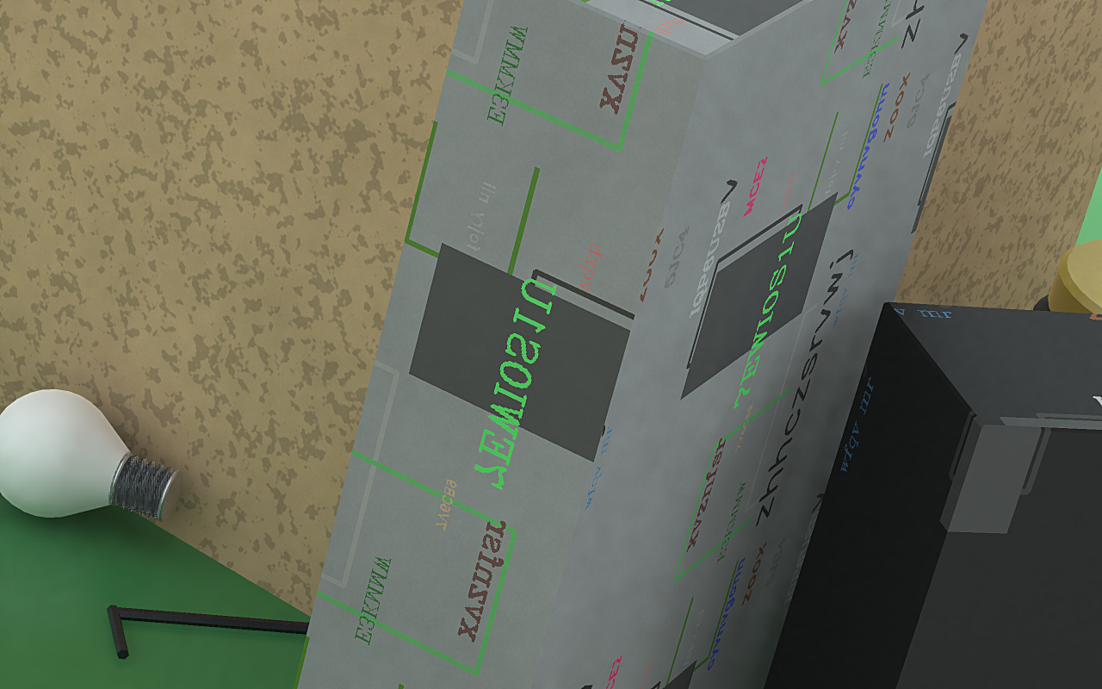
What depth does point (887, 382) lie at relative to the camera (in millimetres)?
1059

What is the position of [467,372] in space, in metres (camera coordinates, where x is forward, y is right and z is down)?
(0.939, -0.020, 0.007)

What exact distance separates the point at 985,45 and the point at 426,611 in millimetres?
424

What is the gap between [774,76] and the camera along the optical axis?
3.047ft

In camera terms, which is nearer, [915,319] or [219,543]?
[915,319]

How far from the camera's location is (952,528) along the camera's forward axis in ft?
3.36

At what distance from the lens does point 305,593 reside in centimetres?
119.5

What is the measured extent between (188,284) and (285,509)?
7.3 centimetres

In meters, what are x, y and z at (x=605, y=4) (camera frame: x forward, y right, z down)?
(0.896, 0.012, -0.076)

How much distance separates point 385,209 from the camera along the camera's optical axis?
114.0cm

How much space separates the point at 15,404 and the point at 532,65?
0.34m

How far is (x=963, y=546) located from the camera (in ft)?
3.38

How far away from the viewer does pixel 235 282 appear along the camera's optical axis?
1.18 m

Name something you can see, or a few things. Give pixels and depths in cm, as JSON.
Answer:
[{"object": "bulb", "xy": [76, 461], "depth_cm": 118.9}]

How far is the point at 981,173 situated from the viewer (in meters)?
1.37

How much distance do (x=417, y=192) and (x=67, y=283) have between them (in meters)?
0.31

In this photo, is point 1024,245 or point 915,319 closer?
point 915,319

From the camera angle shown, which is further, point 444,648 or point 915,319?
point 915,319
